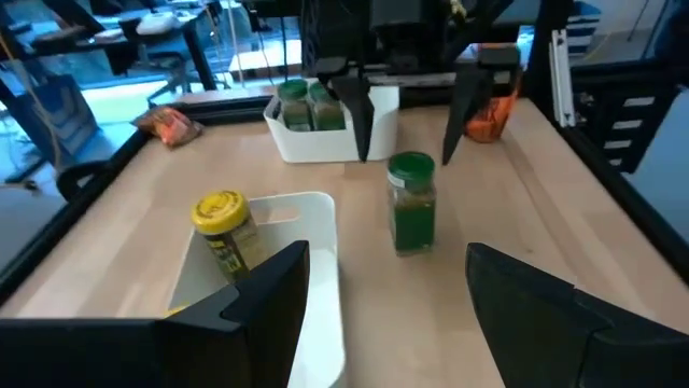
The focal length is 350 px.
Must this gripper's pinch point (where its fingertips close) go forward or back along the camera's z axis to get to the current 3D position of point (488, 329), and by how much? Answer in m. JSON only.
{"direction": "back", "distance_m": 0.019}

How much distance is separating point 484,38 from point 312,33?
0.473 meters

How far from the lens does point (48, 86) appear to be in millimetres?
2224

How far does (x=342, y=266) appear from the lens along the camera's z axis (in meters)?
0.382

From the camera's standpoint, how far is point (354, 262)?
385 millimetres

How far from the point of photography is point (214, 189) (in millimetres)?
519

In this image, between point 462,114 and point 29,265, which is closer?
point 462,114

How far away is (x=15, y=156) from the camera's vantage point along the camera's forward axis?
246.1 centimetres

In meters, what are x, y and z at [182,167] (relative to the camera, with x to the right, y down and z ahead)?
(-0.273, -0.049, 0.574)

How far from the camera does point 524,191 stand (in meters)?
0.440

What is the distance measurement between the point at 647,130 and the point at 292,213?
68.7 cm

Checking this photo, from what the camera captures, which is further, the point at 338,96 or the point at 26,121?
the point at 26,121

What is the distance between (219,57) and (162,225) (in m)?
2.887

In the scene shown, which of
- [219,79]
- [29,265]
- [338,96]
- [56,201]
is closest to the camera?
[338,96]

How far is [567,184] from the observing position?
44.1 centimetres

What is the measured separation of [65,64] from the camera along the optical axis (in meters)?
2.601

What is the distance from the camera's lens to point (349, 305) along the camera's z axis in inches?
13.57

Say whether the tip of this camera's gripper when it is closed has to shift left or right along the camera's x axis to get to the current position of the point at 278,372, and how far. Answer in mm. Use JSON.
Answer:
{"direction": "left", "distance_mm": 25}

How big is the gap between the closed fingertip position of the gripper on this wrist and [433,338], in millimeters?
236

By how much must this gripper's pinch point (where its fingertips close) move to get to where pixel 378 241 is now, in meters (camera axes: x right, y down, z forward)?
(0.025, 0.032, 0.294)

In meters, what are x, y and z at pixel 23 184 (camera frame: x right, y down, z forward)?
(-2.068, -0.080, 2.198)

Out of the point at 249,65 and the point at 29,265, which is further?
the point at 249,65

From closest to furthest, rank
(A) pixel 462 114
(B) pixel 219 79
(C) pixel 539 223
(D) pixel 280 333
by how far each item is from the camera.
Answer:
(D) pixel 280 333 < (A) pixel 462 114 < (C) pixel 539 223 < (B) pixel 219 79

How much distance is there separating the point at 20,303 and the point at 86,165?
236mm

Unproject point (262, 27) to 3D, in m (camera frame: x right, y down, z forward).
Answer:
(-0.257, -0.510, 1.041)

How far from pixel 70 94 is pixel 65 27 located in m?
0.697

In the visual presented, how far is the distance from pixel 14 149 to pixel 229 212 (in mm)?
3279
